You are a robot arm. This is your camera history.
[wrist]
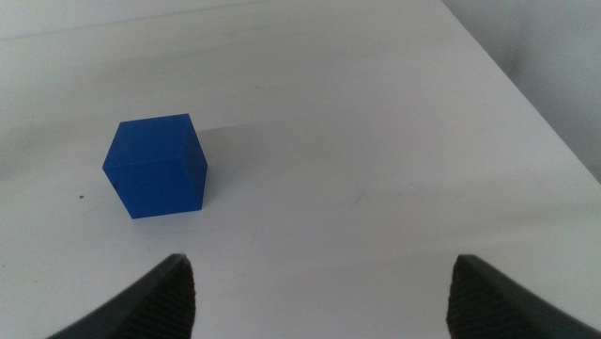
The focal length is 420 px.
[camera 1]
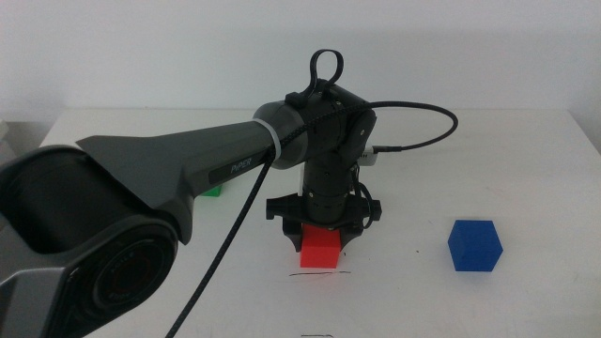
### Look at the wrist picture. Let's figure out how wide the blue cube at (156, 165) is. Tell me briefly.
Around 7.3 cm across.

